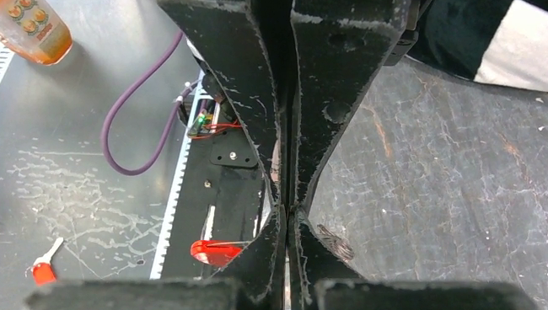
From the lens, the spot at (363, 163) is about 49.9 centimeters away.
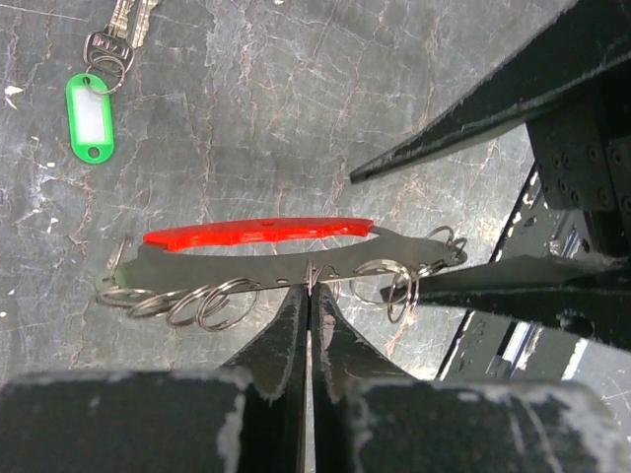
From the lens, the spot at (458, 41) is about 30.0 centimeters away.
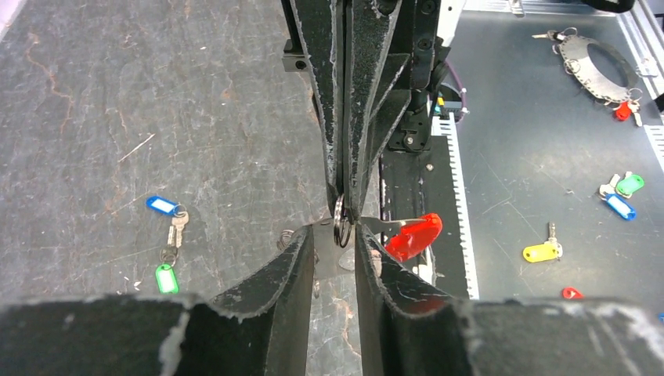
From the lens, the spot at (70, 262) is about 46.1 centimeters away.
